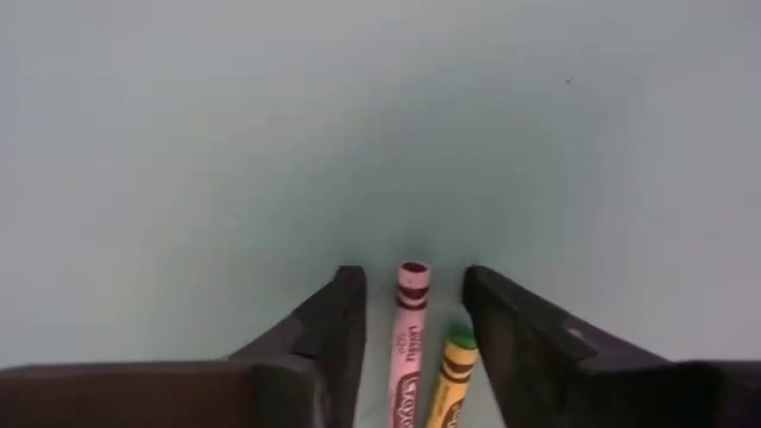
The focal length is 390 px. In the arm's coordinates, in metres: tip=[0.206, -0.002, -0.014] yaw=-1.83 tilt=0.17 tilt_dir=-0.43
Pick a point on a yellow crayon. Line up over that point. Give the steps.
Yellow crayon: at (458, 358)
Spot straight below the gripper: (419, 285)
Offset right in the picture: about 0.009 m
Offset up in the picture: about -0.017 m
Picture right, in the arm's axes = (cos(yaw), sin(yaw)) = (cos(-1.83), sin(-1.83)) = (-0.256, -0.967)
Picture up, in the arm's axes = (-sin(yaw), cos(yaw)) = (0.967, -0.256)
Move = offset right * picture right + offset up * picture up = 0.009 * (-0.256, -0.967) + (-0.017) * (0.967, -0.256) = (-0.019, -0.004) m
New position = tip + move = (0.206, -0.002) + (-0.019, -0.004) = (0.187, -0.006) m
Length of the move = sqrt((-0.019)^2 + (-0.004)^2) = 0.019 m
Lined up to begin with (within 0.02 m)? 0.019 < 0.02, so yes
